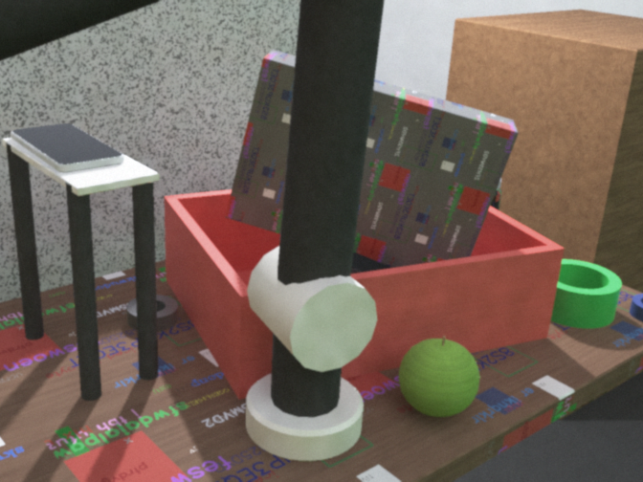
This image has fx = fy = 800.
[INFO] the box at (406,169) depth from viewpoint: 0.93 metres.
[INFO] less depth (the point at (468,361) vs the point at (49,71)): The point at (468,361).
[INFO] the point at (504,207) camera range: 2.39 metres.
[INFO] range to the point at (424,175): 0.93 metres.
